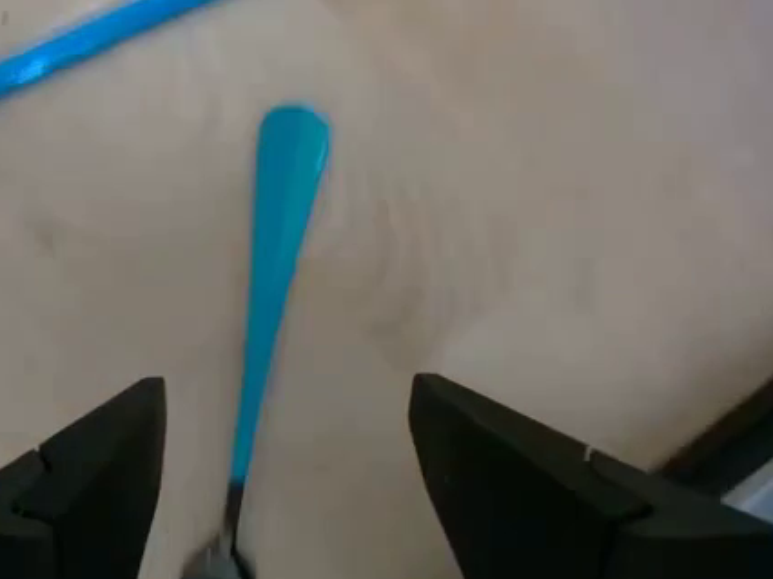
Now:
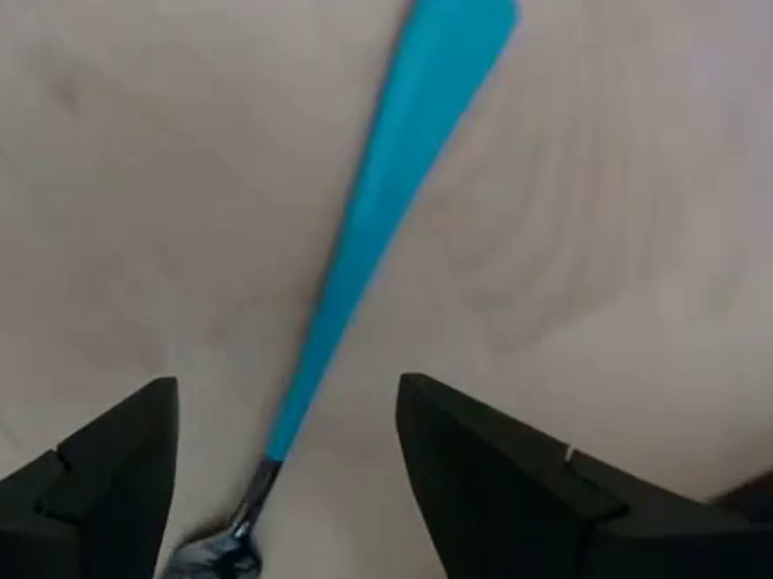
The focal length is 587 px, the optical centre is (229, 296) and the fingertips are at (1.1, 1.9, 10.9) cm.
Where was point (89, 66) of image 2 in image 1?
[57, 216]
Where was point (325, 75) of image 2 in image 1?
[211, 192]
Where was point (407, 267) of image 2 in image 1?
[311, 309]
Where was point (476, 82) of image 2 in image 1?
[315, 180]
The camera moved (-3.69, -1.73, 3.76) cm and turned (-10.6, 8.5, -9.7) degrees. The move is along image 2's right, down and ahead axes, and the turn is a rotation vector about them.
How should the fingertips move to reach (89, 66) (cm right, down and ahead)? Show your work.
In image 1: (57, 216)
Lens distortion: small
With the camera's turn undone = (57, 216) rotated by (10.6, -8.5, 9.7) degrees = (-26, 54)
Disparity in x = -26 - 89 = -115 px
Pixels from centre = -26 - 229 = -255 px
Depth = (focal length · move right - pixels from centre · move ahead) / disparity = (587 · (-3.69) - (-255) · 3.76) / (-115) = (-2166.03 - (-958.8)) / (-115) = -1207.23 / (-115) = 10.5 cm
Right of the camera = (x - centre x) · depth / focal length = (89 - 229) · 10.5 / 587 = -2.5 cm
Down from the camera = (y - centre y) · depth / focal length = (66 - 296) · 10.5 / 587 = -4.1 cm
Offset = (right, down, depth) - fingertips = (-2.5, -4.1, 10.5) - (1.1, 1.9, 10.9) = (-3.6, -6.0, -0.4) cm
Would the fingertips close on that exact spot? no
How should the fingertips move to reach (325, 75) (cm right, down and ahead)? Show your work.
In image 1: (211, 192)
Lens distortion: small
With the camera's turn undone = (211, 192) rotated by (10.6, -8.5, 9.7) degrees = (148, 63)
Disparity in x = 148 - 325 = -177 px
Pixels from centre = 148 - 229 = -81 px
Depth = (focal length · move right - pixels from centre · move ahead) / disparity = (587 · (-3.69) - (-81) · 3.76) / (-177) = (-2166.03 - (-304.56)) / (-177) = -1861.47 / (-177) = 10.5 cm
Right of the camera = (x - centre x) · depth / focal length = (325 - 229) · 10.5 / 587 = 1.7 cm
Down from the camera = (y - centre y) · depth / focal length = (75 - 296) · 10.5 / 587 = -4.0 cm
Offset = (right, down, depth) - fingertips = (1.7, -4.0, 10.5) - (1.1, 1.9, 10.9) = (0.6, -5.9, -0.4) cm
Would the fingertips close on that exact spot? no
